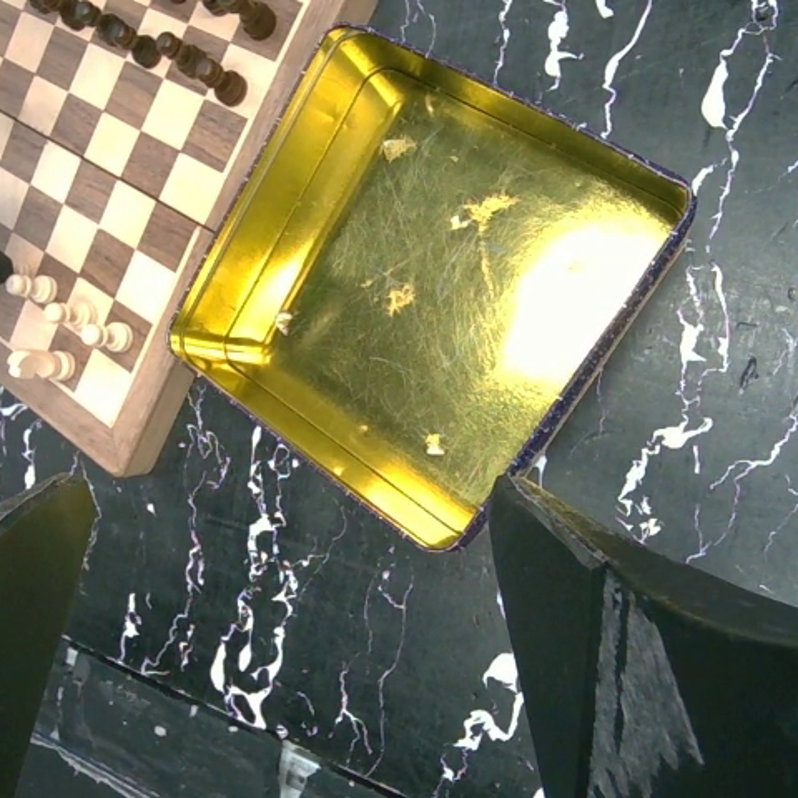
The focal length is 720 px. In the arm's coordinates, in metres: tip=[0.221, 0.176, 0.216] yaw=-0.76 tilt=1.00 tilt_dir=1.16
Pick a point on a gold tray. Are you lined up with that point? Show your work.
Gold tray: at (451, 240)
Going straight down, the gripper lands at: (504, 459)
Gap right in the image ≈ -0.022 m
Gap up in the image ≈ 0.102 m
Image right, in the arm's axes = (cos(yaw), sin(yaw)) = (cos(-0.76), sin(-0.76)) = (0.725, -0.689)
Image up, in the arm's axes = (-sin(yaw), cos(yaw)) = (0.689, 0.725)
Move = gap right × image right + gap up × image up = -0.022 × (0.725, -0.689) + 0.102 × (0.689, 0.725) = (0.054, 0.089) m
Goal = tip + move = (0.221, 0.176) + (0.054, 0.089) = (0.275, 0.265) m
Distance to move = √(0.054² + 0.089²) = 0.104 m
Lined up (within 0.02 m)? 0.104 ≥ 0.02, so no
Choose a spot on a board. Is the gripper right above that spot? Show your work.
Board: at (83, 150)
Going straight down, the gripper lands at: (504, 459)
Gap right in the image ≈ -0.226 m
Gap up in the image ≈ 0.172 m
Image right, in the arm's axes = (cos(yaw), sin(yaw)) = (cos(-0.76), sin(-0.76)) = (0.725, -0.689)
Image up, in the arm's axes = (-sin(yaw), cos(yaw)) = (0.689, 0.725)
Move = gap right × image right + gap up × image up = -0.226 × (0.725, -0.689) + 0.172 × (0.689, 0.725) = (-0.045, 0.280) m
Goal = tip + move = (0.221, 0.176) + (-0.045, 0.280) = (0.176, 0.456) m
Distance to move = √((-0.045)² + 0.280²) = 0.284 m
Lined up (within 0.02 m)? 0.284 ≥ 0.02, so no
